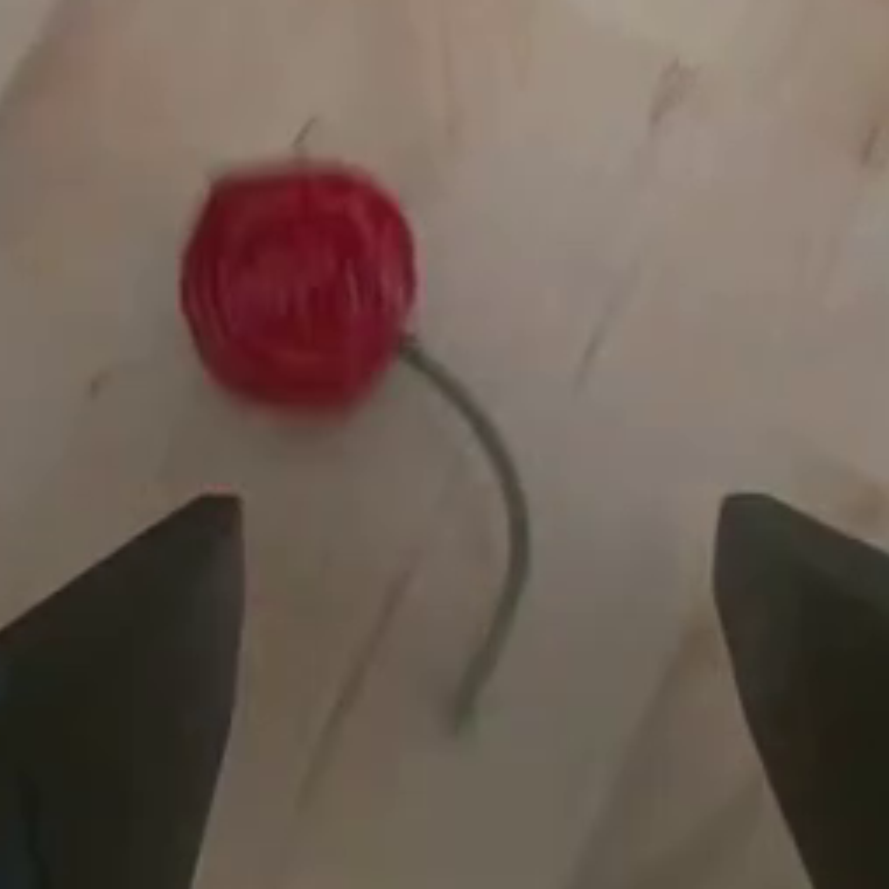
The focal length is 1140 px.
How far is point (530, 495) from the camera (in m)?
0.12
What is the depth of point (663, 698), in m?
0.12
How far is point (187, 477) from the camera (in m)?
0.12
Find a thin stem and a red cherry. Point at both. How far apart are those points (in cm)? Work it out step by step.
Thin stem: at (519, 523), depth ≈ 12.1 cm
Red cherry: at (299, 281), depth ≈ 11.1 cm
Offset across the image ≈ 3.4 cm
Depth offset = 12.1 − 11.1 = 1.0 cm
Total distance = √(offset across the image² + depth offset²) = √(3.4² + 1.0²) = 3.5 cm
